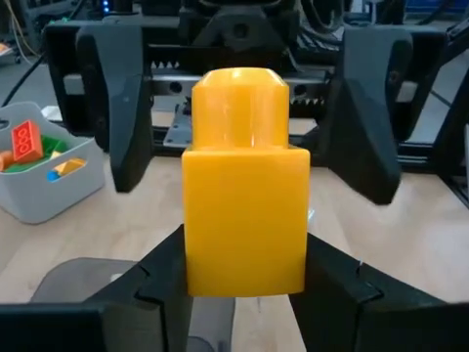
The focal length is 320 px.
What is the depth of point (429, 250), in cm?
36.2
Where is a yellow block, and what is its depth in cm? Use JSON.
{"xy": [247, 181], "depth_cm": 8.2}
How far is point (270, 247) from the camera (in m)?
0.08
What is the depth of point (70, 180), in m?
0.40
